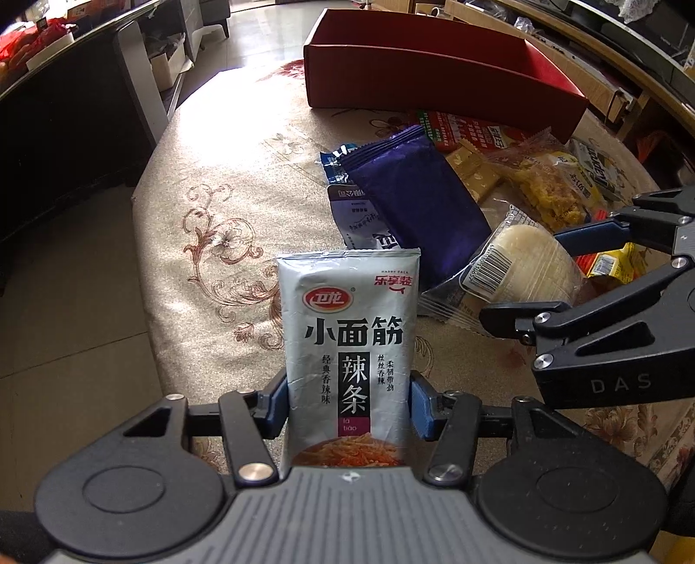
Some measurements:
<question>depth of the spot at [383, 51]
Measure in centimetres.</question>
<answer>20.9 centimetres</answer>
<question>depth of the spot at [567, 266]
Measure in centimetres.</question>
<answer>15.2 centimetres</answer>
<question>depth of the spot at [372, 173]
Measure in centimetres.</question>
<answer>16.3 centimetres</answer>
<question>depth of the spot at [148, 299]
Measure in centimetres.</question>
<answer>17.8 centimetres</answer>
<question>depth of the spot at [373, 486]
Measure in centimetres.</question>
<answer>5.6 centimetres</answer>
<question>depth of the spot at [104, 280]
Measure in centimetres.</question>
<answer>45.9 centimetres</answer>
